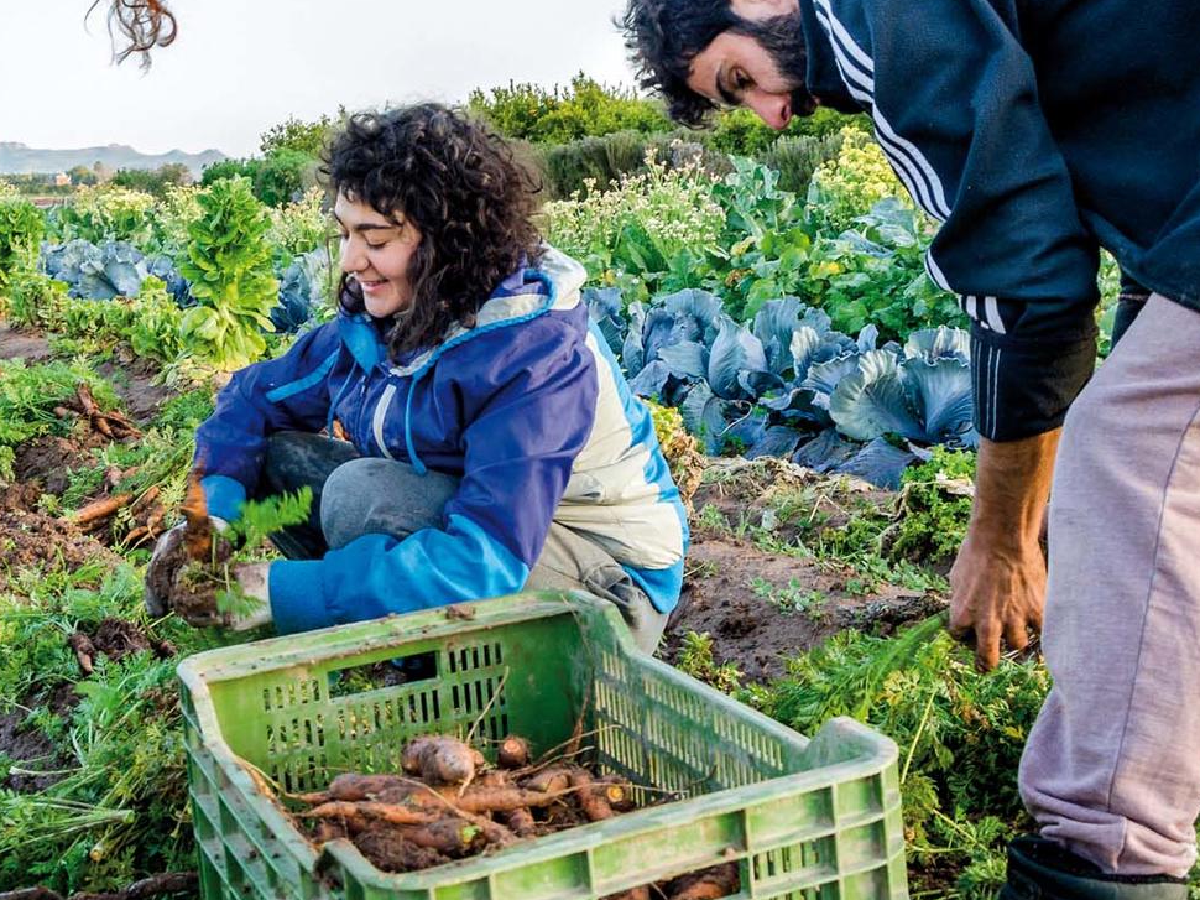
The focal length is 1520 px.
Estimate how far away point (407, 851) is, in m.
2.00
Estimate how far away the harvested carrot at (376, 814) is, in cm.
206.4
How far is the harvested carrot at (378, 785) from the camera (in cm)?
218.8
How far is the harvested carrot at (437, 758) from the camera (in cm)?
222.9
